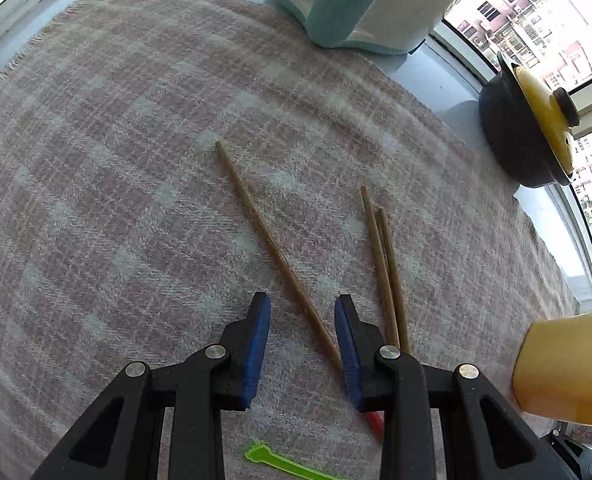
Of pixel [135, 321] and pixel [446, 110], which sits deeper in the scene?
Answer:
pixel [446, 110]
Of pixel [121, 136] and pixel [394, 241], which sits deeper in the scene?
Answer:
pixel [394, 241]
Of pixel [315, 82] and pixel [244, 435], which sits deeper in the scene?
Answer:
pixel [315, 82]
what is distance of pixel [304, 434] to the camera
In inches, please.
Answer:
4.9
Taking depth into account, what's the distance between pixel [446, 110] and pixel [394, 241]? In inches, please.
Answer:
6.7
